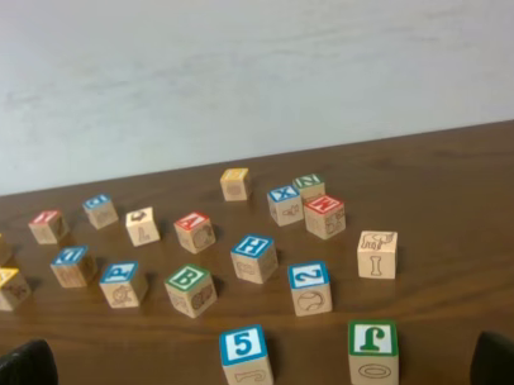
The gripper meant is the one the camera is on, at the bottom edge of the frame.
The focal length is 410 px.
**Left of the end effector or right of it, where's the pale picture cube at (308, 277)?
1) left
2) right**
2

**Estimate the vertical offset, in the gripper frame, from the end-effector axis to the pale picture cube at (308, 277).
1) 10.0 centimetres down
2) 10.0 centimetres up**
1

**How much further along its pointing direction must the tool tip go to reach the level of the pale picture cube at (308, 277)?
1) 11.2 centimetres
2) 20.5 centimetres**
2

